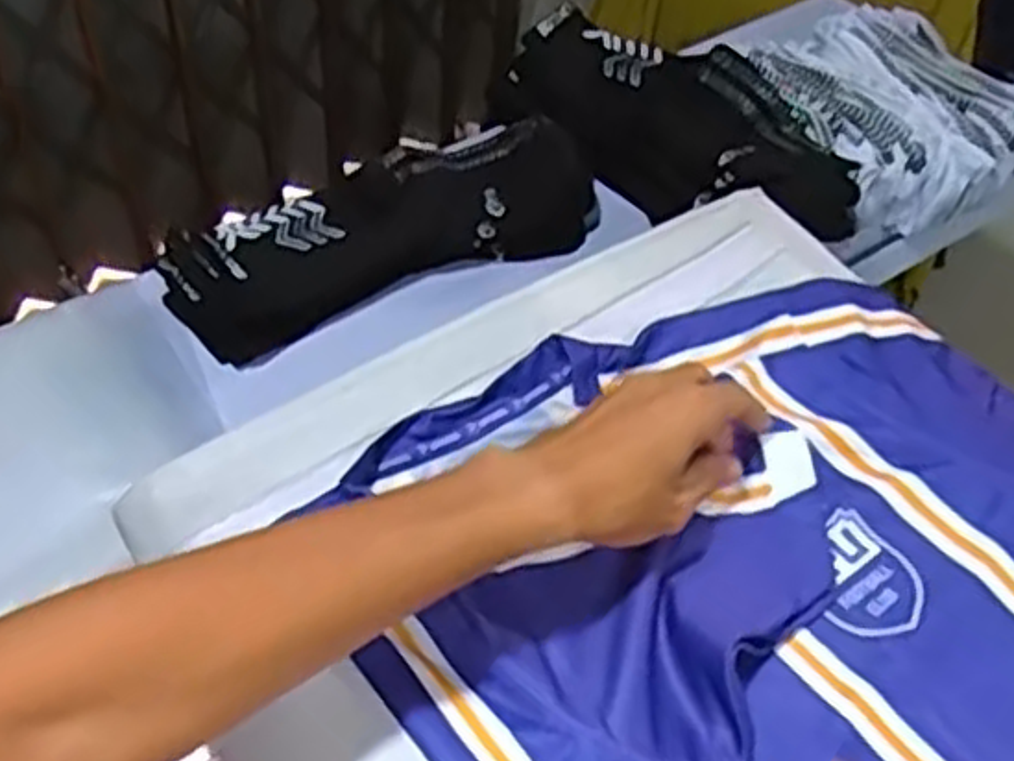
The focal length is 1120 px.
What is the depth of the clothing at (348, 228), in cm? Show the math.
Edge pixels: (169, 312), (587, 165)
Actual size ≈ 32.8 cm
Apparent size = √((587 − 169)² + (312 − 165)²) = 443 px
Depth = focal length × actual size ÷ apparent size = 1120 × 32.8 ÷ 443 = 82.9 cm
